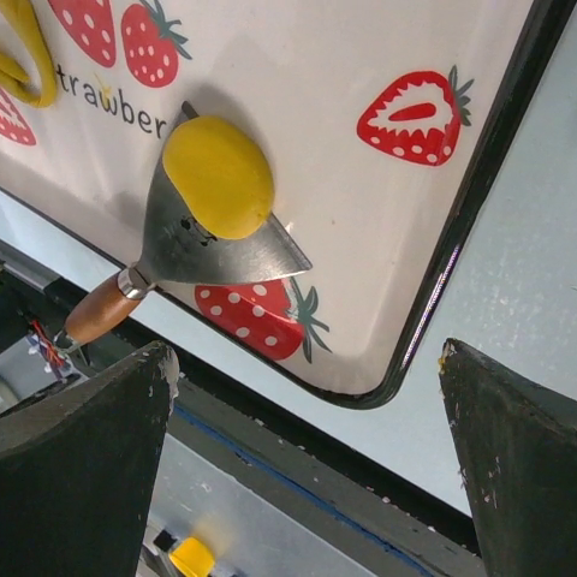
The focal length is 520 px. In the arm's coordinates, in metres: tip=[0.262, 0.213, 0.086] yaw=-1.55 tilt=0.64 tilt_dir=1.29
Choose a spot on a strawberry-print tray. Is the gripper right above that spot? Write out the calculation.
Strawberry-print tray: pixel (358, 81)
Where the gripper would land: (414, 238)
Error right in the image: about -0.027 m
Error up in the image: about 0.053 m
Image right, in the arm's axes = (cos(yaw), sin(yaw)) = (cos(-1.55), sin(-1.55)) = (0.021, -1.000)
Image up, in the arm's axes = (-sin(yaw), cos(yaw)) = (1.000, 0.021)
Move = error right * image right + error up * image up = -0.027 * (0.021, -1.000) + 0.053 * (1.000, 0.021) = (0.052, 0.028) m
Target = tip + move = (0.262, 0.213) + (0.052, 0.028) = (0.314, 0.241) m
Distance to move = sqrt(0.052^2 + 0.028^2) = 0.059 m
Lined up (within 0.02 m)? 0.059 >= 0.02, so no
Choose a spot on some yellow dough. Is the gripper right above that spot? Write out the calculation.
Yellow dough: pixel (213, 159)
Where the gripper would land: (414, 238)
Error right in the image: about -0.087 m
Error up in the image: about 0.012 m
Image right, in the arm's axes = (cos(yaw), sin(yaw)) = (cos(-1.55), sin(-1.55)) = (0.021, -1.000)
Image up, in the arm's axes = (-sin(yaw), cos(yaw)) = (1.000, 0.021)
Move = error right * image right + error up * image up = -0.087 * (0.021, -1.000) + 0.012 * (1.000, 0.021) = (0.010, 0.087) m
Target = tip + move = (0.262, 0.213) + (0.010, 0.087) = (0.272, 0.300) m
Distance to move = sqrt(0.010^2 + 0.087^2) = 0.088 m
Lined up (within 0.02 m)? 0.088 >= 0.02, so no
